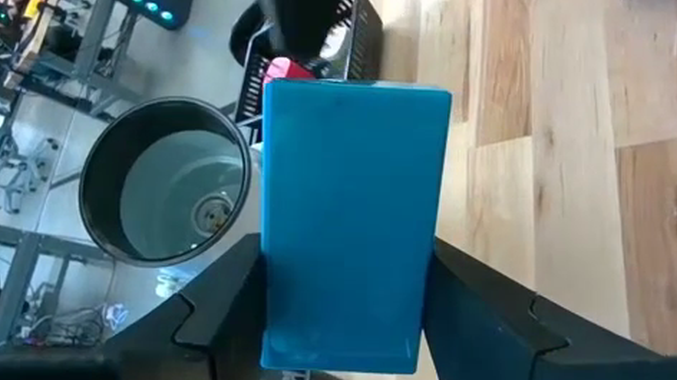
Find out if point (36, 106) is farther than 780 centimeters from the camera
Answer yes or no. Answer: no
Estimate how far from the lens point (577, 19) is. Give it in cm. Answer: around 30.3 centimeters
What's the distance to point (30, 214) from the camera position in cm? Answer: around 347.9 centimeters
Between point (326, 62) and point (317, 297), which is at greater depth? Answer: point (326, 62)
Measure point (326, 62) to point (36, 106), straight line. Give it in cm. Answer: around 384.5 centimeters
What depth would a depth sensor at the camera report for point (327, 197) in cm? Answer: around 8.7 centimeters
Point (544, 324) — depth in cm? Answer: around 6.9 centimeters
